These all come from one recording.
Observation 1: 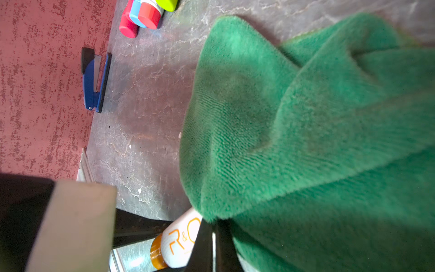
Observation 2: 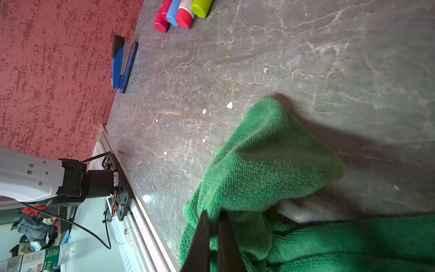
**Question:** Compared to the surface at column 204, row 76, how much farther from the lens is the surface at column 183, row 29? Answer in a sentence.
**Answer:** Behind the surface at column 204, row 76, at a greater camera distance, sits the surface at column 183, row 29, by 2.5 in.

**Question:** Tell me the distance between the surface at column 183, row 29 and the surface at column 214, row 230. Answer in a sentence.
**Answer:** The surface at column 214, row 230 lies at a distance from the surface at column 183, row 29 of about 13.9 in.

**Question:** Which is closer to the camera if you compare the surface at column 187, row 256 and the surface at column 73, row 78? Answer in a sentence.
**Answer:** The surface at column 187, row 256 and the surface at column 73, row 78 differ in depth, and the closer of them is the surface at column 187, row 256.

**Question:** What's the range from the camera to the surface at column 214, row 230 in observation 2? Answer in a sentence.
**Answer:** From the lens, the surface at column 214, row 230 in observation 2 is about 3.3 in away.

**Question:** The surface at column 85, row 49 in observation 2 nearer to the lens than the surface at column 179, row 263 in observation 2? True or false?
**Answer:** false

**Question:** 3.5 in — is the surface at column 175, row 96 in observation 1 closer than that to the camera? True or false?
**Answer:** false

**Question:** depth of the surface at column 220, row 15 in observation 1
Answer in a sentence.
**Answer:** The camera's distance to the surface at column 220, row 15 in observation 1 comes out to 5.7 in.

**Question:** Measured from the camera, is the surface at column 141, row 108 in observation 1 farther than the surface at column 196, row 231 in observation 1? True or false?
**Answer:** true

